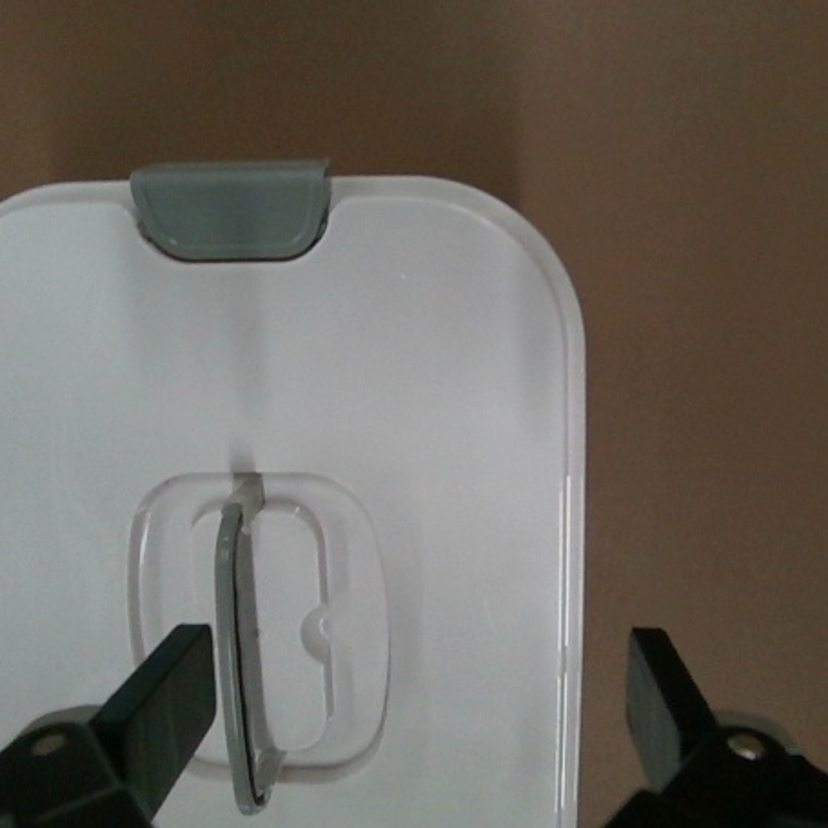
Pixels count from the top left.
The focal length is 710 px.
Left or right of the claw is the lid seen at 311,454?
left
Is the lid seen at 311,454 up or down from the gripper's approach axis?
up
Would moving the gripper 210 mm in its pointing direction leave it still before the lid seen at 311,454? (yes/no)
no
